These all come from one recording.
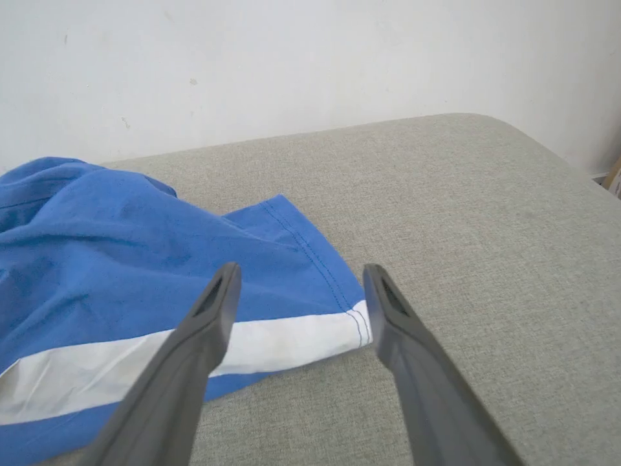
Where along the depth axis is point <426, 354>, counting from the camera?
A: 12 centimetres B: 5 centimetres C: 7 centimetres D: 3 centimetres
C: 7 centimetres
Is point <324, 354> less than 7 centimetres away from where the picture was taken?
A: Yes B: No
B: No
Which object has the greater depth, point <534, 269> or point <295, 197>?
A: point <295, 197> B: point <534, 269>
A: point <295, 197>
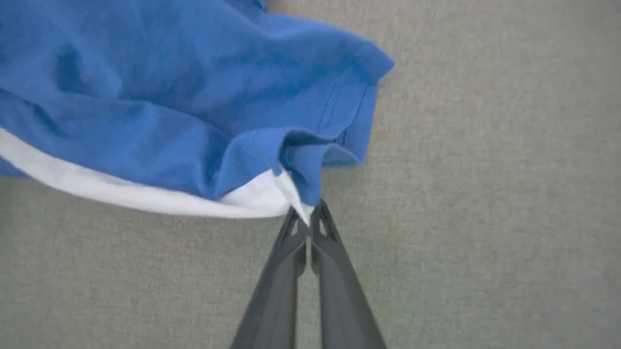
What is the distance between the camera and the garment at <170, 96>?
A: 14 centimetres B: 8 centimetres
A: 14 centimetres
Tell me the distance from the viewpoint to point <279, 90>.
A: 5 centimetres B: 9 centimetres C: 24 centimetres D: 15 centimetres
D: 15 centimetres
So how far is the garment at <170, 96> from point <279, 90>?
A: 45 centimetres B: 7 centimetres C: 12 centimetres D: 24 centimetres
B: 7 centimetres
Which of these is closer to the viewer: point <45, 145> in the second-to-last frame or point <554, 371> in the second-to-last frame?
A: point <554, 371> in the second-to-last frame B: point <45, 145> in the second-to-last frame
A: point <554, 371> in the second-to-last frame
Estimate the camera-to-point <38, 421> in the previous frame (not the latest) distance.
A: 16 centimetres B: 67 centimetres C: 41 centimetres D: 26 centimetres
A: 16 centimetres
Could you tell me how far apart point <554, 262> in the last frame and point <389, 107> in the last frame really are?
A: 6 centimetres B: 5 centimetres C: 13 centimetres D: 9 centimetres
C: 13 centimetres
